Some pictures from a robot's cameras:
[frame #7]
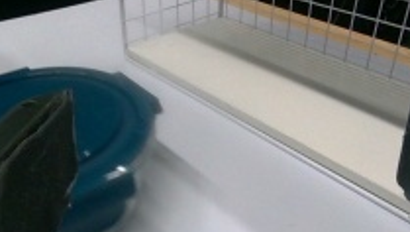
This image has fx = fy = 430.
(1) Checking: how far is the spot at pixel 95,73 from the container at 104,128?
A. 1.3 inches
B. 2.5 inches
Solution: B
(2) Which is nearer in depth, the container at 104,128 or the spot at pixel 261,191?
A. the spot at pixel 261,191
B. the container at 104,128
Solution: B
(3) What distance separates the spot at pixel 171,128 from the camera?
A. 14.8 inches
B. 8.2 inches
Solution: A
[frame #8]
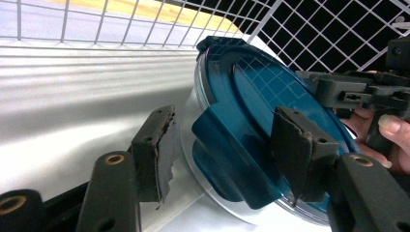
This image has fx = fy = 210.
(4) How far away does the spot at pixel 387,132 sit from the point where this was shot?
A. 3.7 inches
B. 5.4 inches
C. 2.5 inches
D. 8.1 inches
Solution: D
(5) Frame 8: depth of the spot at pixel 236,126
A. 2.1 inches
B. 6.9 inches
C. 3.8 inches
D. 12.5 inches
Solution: C
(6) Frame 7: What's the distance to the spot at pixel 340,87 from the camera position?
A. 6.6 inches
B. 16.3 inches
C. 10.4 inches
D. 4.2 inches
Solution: B
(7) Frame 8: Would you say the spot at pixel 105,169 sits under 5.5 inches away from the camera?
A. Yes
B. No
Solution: A
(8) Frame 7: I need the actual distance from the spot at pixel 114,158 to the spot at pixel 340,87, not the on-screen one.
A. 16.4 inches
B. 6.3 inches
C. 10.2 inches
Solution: C
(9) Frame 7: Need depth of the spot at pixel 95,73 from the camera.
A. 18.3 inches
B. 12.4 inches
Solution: B
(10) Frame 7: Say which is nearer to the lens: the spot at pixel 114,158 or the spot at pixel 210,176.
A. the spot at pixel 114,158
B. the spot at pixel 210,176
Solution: A
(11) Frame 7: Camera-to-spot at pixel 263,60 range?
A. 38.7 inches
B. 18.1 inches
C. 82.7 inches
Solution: B
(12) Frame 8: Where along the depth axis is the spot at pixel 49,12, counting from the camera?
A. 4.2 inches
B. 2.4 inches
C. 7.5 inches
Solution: C
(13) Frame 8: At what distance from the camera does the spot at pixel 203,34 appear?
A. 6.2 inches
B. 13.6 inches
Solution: B
